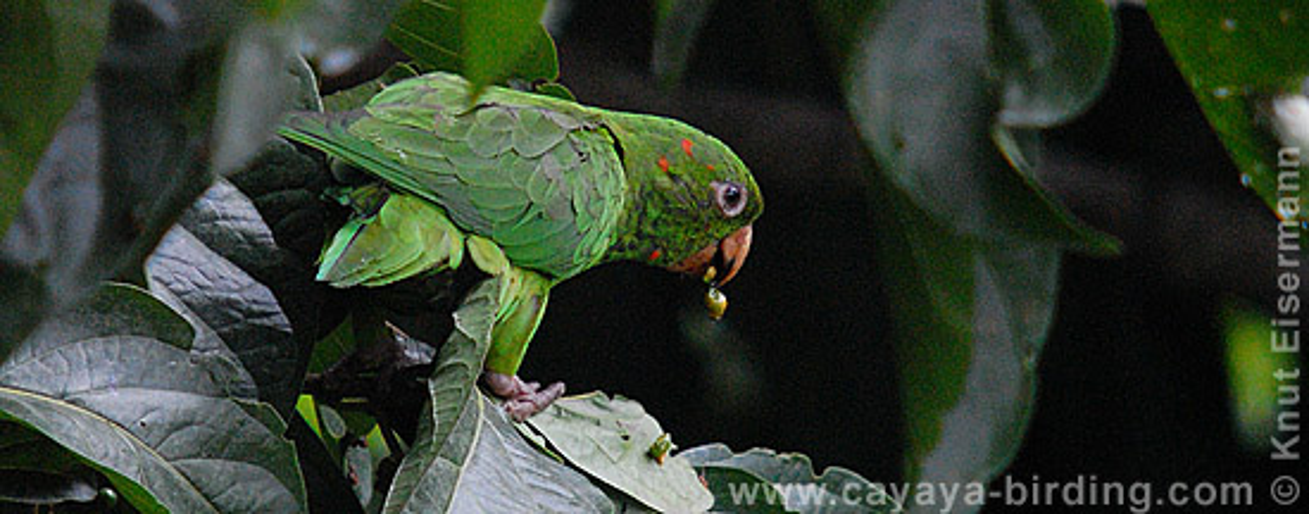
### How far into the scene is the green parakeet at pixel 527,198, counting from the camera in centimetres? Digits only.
72.5

